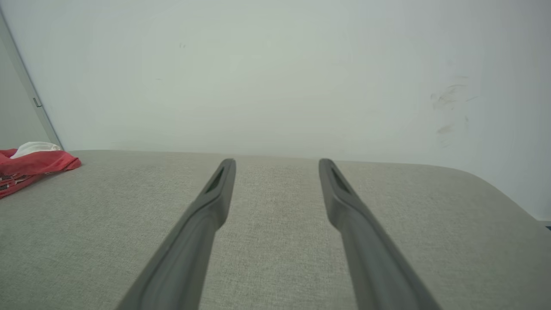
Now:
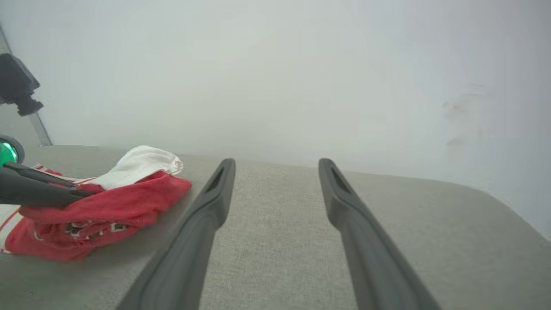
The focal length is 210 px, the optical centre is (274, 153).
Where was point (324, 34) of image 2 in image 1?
[318, 34]
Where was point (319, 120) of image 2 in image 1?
[316, 114]
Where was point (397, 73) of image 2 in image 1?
[386, 69]
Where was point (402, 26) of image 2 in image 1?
[389, 25]
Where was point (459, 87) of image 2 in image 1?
[444, 79]
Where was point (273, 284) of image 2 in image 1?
[279, 247]
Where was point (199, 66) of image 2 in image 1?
[202, 67]
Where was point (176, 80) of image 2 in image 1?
[181, 82]
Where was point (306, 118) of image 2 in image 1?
[304, 113]
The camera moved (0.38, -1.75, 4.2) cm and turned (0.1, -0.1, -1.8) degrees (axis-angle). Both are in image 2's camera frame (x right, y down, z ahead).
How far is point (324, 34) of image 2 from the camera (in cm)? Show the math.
In image 1: (318, 34)
Lens distortion: small
Without the rotation = (318, 34) rotated by (-0.1, 0.1, 1.8) degrees = (322, 36)
Shift in x = 322 - 324 = -2 px, too small to triangulate
Depth by eye ≈ 48.7 cm
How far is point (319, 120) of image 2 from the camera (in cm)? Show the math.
In image 1: (316, 114)
Lens distortion: small
Without the rotation = (316, 114) rotated by (-0.1, 0.1, 1.8) degrees = (318, 116)
Shift in y = 116 - 120 = -4 px, too small to triangulate
Depth by eye ≈ 57.3 cm
